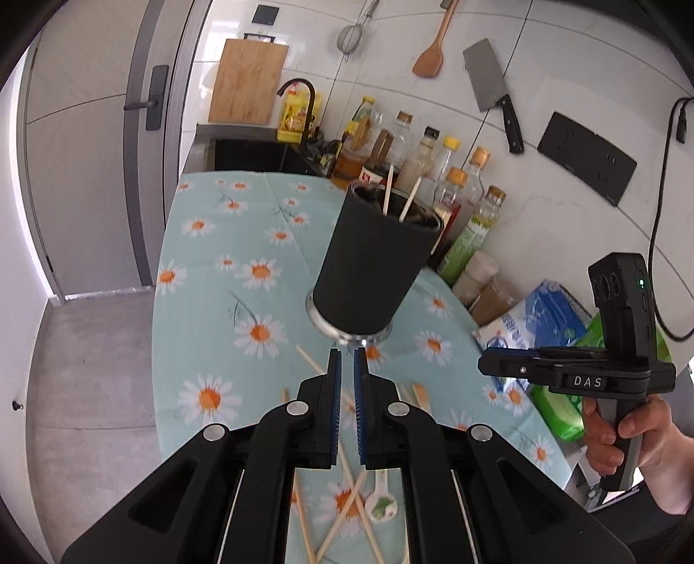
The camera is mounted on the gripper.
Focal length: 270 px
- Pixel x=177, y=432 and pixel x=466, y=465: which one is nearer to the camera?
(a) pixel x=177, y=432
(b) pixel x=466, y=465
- b
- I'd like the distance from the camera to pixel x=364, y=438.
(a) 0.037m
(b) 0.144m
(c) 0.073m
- c
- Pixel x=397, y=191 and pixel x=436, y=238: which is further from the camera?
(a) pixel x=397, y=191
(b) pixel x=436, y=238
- a
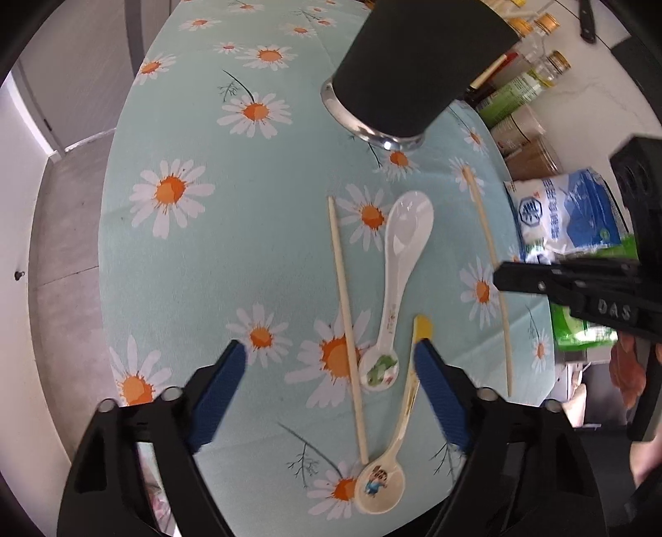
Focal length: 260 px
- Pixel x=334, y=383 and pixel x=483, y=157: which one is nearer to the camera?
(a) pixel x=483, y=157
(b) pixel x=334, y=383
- b
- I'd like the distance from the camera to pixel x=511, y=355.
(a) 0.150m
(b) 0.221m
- b
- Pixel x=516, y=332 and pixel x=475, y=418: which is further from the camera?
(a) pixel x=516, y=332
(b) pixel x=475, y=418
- a
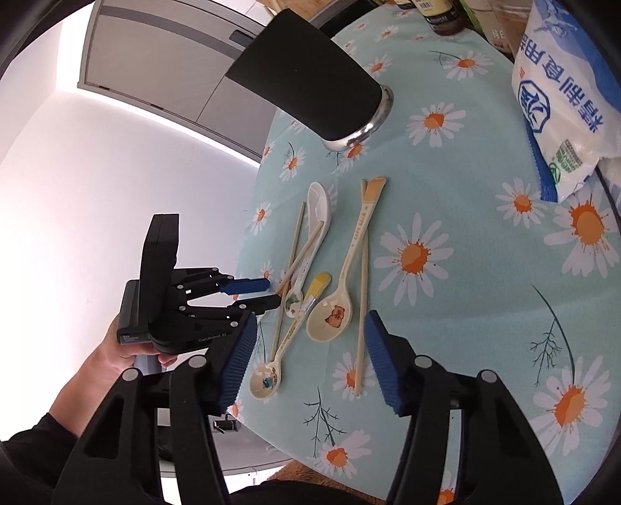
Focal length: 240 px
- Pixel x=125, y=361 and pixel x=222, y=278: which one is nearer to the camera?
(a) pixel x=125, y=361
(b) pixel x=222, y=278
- a
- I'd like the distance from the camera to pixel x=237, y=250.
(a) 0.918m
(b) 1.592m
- b
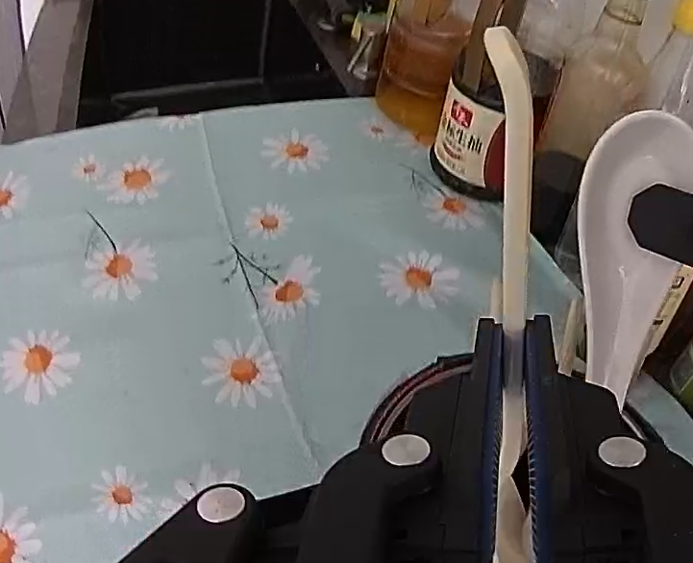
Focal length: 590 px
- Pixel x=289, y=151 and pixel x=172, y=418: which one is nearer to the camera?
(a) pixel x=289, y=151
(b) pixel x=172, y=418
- b
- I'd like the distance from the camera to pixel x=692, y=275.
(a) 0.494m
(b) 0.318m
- b
